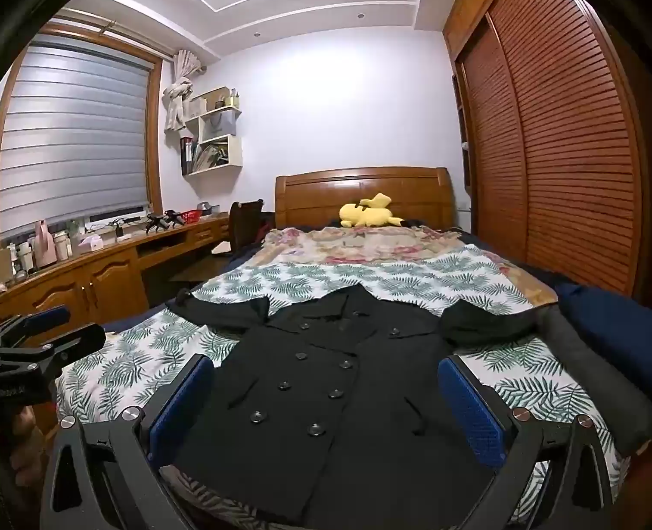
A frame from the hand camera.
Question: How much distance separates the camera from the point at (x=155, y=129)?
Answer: 63.3 inches

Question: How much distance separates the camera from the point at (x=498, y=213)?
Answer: 49.8 inches

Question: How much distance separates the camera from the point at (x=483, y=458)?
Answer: 2.4 inches

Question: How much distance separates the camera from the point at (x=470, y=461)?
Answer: 8.1 inches

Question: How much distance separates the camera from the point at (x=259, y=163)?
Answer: 84.9 inches

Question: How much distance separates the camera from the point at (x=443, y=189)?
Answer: 75.0 inches

